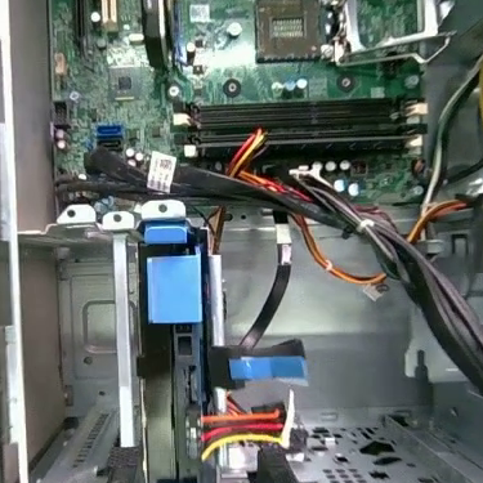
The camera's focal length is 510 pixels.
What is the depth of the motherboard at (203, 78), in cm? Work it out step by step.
Real size: about 24.3 cm
Opposite edges: (53, 78), (421, 78)
Size in pixels = 421 - 53 = 368 px
Depth = focal length * real size / size in pixels = 510 * 24.3 / 368 = 33.7 cm
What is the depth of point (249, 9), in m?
0.337
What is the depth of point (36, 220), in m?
0.301
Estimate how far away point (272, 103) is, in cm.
33.1
